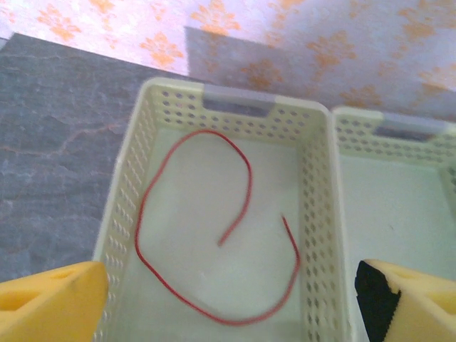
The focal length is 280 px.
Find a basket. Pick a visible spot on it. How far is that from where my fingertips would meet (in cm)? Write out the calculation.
Where the fingertips would meet: at (228, 275), depth ≈ 9.4 cm
Basket: at (238, 278), depth ≈ 30.3 cm
Forward = object depth − fingertip depth = 30.3 − 9.4 = 20.9 cm
Right of the fingertips ≈ 1.4 cm
Down from the fingertips ≈ 8.1 cm
Total distance = √(forward² + right² + down²) = √(20.9² + 1.4² + 8.1²) = 22.5 cm
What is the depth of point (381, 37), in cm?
30.9
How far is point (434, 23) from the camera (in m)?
0.285
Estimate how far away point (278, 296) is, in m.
0.301
